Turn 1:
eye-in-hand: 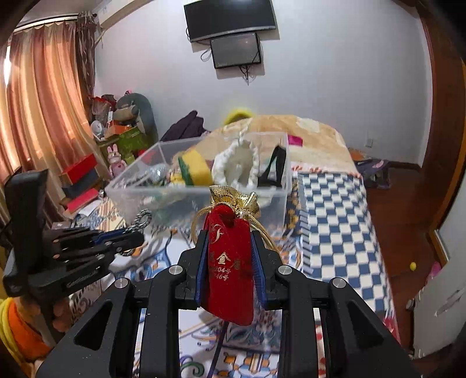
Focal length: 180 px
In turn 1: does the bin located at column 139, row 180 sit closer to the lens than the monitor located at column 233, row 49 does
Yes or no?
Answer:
yes
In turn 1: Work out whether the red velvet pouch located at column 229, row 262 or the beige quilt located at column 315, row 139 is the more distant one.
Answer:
the beige quilt
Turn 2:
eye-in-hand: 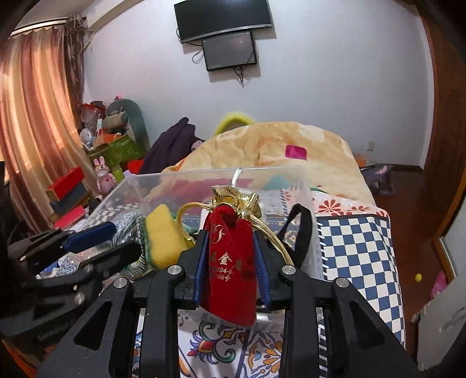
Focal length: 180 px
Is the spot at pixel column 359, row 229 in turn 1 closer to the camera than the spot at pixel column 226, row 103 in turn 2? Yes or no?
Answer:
yes
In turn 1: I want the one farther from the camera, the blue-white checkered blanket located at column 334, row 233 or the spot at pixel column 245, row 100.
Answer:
the spot at pixel column 245, row 100
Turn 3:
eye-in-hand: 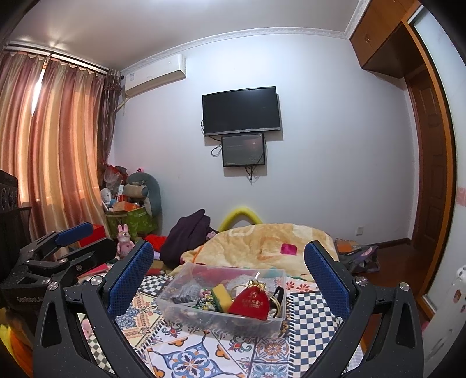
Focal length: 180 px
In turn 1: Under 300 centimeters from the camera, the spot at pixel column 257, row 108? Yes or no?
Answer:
yes
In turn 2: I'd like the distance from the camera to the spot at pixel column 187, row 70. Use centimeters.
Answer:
122.9 centimeters
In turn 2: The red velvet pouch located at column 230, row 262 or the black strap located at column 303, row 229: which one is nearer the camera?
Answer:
the red velvet pouch
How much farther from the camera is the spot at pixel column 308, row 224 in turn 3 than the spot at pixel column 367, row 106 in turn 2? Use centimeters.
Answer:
56.4 centimeters
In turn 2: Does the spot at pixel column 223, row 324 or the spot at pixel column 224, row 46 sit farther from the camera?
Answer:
the spot at pixel column 224, row 46
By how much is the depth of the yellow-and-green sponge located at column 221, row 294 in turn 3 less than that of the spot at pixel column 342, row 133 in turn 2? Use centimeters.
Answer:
96.4 centimeters
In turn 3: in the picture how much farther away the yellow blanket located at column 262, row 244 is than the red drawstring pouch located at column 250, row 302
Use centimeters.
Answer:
62.2 centimeters
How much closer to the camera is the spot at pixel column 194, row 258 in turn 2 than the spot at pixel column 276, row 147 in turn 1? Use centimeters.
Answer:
12.9 centimeters
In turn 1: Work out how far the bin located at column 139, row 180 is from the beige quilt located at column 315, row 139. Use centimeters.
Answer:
71.1 centimeters
